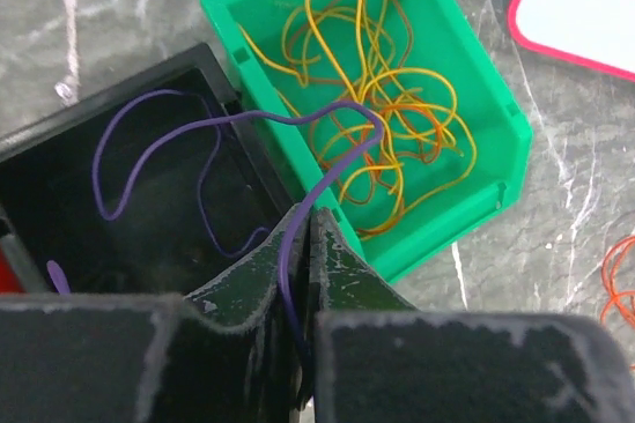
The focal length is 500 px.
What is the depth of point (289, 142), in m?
0.238
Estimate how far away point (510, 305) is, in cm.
33.4
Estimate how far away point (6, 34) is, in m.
0.291
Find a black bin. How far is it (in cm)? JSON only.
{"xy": [144, 252], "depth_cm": 29.0}
